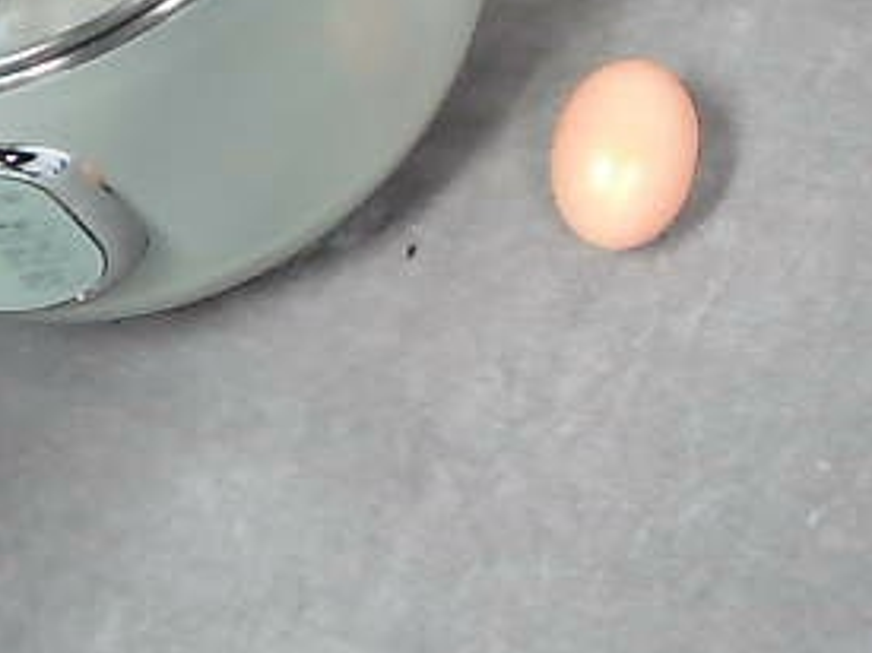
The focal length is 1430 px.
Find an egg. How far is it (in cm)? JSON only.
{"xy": [629, 153], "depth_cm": 40.4}
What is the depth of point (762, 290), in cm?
41.4
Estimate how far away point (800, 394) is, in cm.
39.7
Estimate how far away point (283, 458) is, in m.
0.419
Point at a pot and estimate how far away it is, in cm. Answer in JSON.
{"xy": [236, 118], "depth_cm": 36.4}
